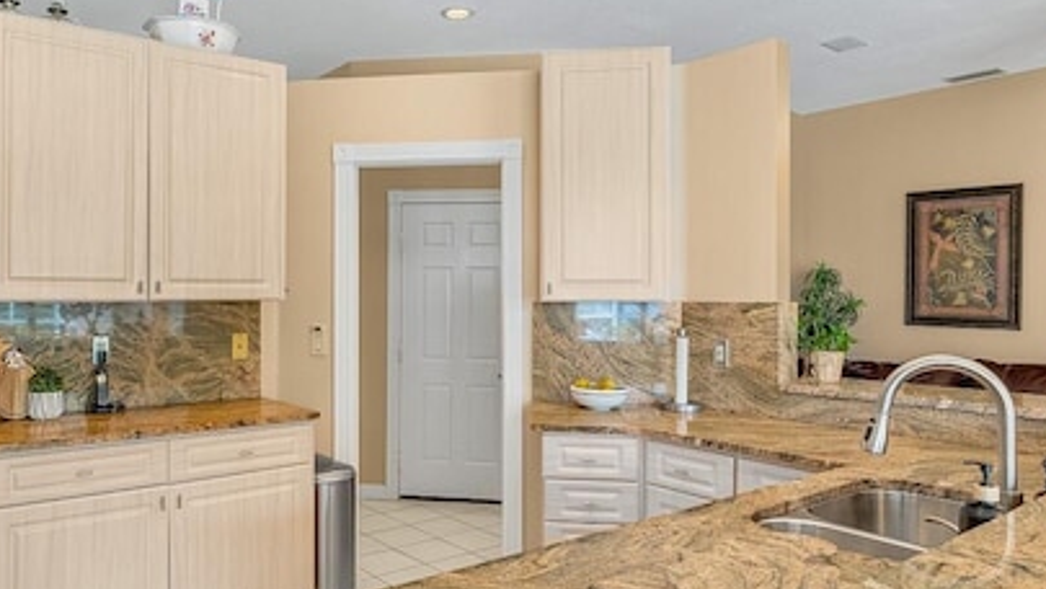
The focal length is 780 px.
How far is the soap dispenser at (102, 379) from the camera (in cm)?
324.6
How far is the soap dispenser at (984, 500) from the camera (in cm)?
183.6
